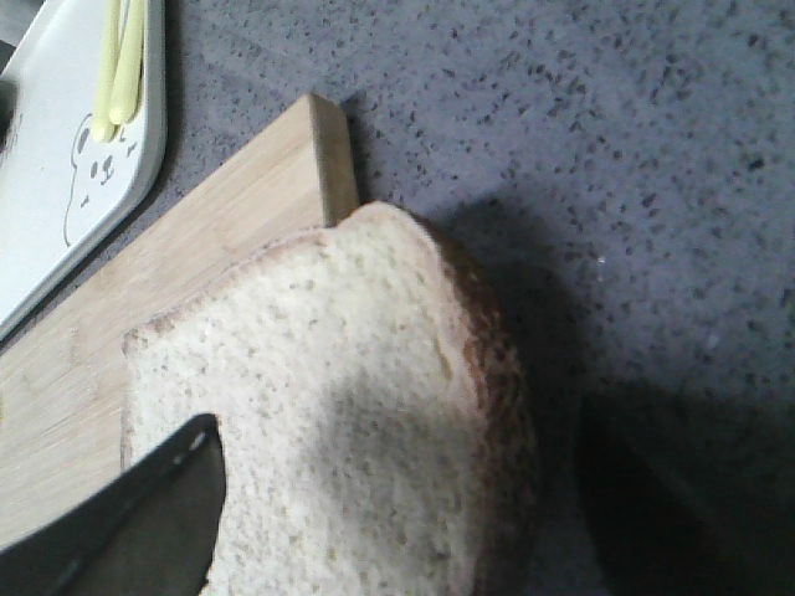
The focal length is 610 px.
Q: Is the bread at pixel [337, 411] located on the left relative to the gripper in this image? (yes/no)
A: Yes
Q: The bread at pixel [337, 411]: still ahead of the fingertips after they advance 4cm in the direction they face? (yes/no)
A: No
